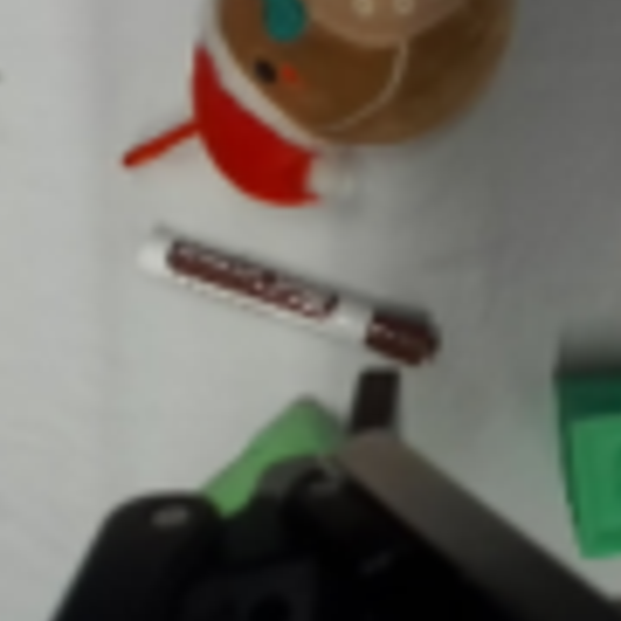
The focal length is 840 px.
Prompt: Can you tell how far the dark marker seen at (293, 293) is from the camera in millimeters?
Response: 353 millimeters

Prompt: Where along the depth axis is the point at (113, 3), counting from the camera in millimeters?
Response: 347 millimeters

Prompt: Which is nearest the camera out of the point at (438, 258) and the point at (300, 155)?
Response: the point at (300, 155)

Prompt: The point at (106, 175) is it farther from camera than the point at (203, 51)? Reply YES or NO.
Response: YES

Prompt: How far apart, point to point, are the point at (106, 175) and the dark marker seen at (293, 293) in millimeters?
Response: 92 millimeters

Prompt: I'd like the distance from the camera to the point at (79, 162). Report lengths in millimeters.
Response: 366 millimeters

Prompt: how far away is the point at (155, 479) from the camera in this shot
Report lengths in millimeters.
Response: 394 millimeters

